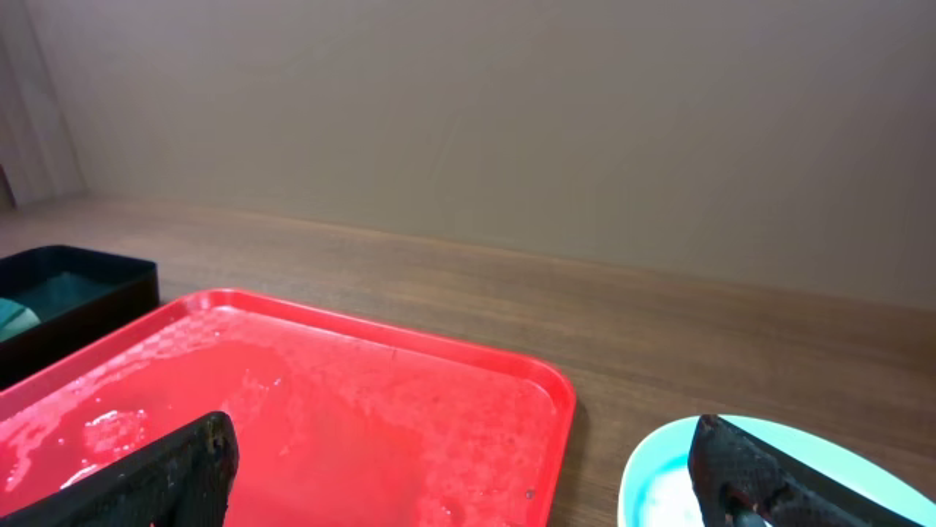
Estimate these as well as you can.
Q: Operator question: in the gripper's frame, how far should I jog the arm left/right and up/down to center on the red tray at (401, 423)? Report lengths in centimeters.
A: left by 4.7, down by 18.3
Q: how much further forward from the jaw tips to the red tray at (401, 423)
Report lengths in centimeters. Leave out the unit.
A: 19.7
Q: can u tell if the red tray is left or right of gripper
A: left
